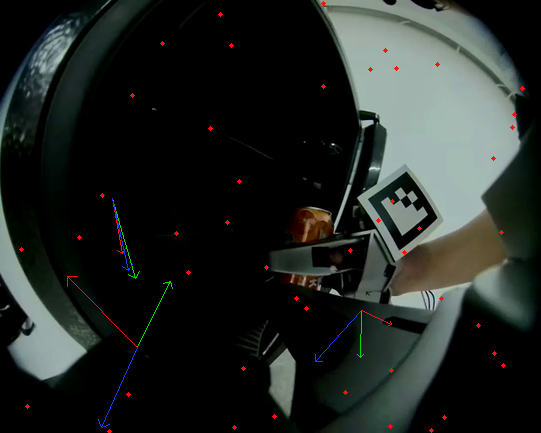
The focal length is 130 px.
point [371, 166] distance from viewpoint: 22.7 cm
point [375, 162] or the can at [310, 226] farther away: Point [375, 162]
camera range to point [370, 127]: 21.2 cm
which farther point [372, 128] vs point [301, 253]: Point [372, 128]
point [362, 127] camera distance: 22.7 cm
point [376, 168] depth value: 22.7 cm
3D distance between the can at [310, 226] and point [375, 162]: 24.2 cm
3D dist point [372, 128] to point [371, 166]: 9.5 cm
